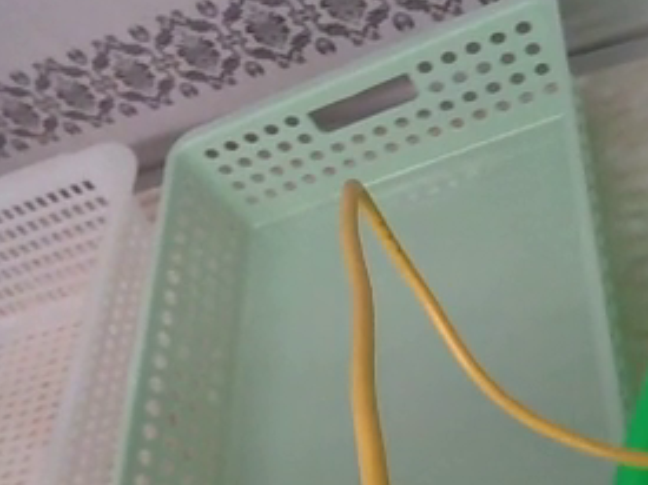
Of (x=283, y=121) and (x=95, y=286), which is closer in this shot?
(x=95, y=286)

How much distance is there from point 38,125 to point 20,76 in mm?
52

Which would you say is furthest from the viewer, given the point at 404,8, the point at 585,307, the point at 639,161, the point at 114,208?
the point at 404,8

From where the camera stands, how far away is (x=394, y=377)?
1.664ft

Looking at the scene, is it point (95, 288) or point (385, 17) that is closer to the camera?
point (95, 288)

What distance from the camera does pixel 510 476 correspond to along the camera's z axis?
0.434 metres

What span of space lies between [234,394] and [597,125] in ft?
0.878

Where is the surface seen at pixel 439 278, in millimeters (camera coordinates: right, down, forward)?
(66, 21, 532)

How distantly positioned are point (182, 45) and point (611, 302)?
39.9 centimetres

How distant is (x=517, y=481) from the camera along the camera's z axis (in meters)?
0.431

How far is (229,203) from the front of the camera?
2.041ft

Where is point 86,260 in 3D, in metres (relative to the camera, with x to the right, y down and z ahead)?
(-0.164, 0.014, 0.661)

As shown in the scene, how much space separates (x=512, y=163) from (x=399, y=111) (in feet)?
0.240

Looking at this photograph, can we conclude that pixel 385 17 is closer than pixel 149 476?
No

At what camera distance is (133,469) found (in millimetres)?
466

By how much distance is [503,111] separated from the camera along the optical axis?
1.822 feet

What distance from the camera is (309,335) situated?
55.9 centimetres

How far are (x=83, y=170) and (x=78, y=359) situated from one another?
0.162 m

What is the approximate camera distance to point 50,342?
689 mm

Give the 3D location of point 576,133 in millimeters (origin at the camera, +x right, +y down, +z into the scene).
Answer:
(117, -50, 434)

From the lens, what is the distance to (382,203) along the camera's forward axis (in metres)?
0.592

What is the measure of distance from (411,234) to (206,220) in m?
0.133

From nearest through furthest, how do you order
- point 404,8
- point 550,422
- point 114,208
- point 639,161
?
point 550,422 < point 639,161 < point 114,208 < point 404,8
